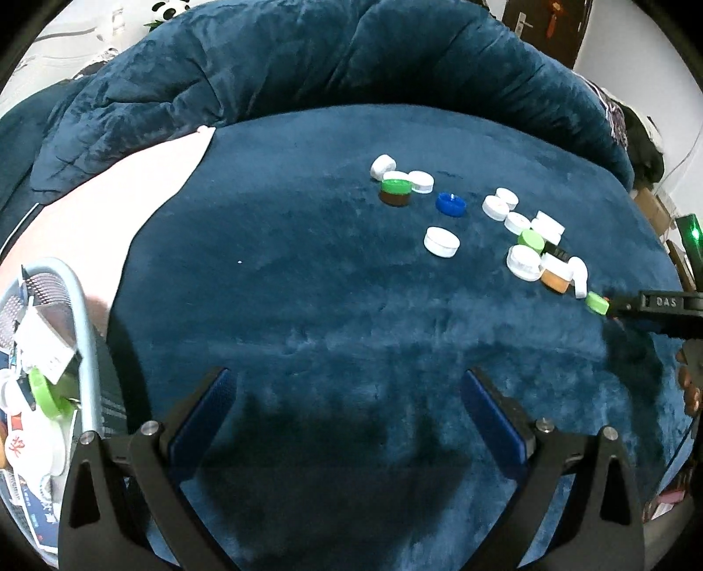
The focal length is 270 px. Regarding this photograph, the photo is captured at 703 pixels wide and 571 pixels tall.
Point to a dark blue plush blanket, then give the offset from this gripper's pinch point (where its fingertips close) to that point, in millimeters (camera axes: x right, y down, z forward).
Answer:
(307, 286), offset (-30, -38, 59)

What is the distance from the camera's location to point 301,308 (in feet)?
0.593

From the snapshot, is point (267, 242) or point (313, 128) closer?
point (267, 242)

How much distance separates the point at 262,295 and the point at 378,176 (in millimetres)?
171

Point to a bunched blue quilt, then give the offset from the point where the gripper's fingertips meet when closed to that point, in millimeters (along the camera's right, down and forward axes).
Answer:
[307, 66], offset (-67, -388, 180)

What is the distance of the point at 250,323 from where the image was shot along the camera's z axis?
17.3cm

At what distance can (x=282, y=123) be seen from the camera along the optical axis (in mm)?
354

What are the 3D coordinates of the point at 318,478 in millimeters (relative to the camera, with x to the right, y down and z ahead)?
(-18, 106, 125)

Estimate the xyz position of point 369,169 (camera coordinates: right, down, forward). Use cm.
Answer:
(2.1, -13.7, 28.1)

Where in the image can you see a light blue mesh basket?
(81, 316)

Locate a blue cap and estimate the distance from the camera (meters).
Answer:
[451, 205], 0.234 meters

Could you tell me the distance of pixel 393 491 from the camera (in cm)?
12.2

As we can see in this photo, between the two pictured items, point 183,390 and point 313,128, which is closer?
point 183,390

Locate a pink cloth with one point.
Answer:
(110, 193)

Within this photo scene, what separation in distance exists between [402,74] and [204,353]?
48.3cm

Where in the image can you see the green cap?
(596,302)

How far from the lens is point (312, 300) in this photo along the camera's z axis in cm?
18.4

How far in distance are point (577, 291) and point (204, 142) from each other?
19.84 inches

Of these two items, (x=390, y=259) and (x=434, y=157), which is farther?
(x=434, y=157)

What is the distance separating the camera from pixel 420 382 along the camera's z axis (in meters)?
0.157

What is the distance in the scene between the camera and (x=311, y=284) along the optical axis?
0.626 feet

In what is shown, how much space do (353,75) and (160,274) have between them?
40.3 centimetres

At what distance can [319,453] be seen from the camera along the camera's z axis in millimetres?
133
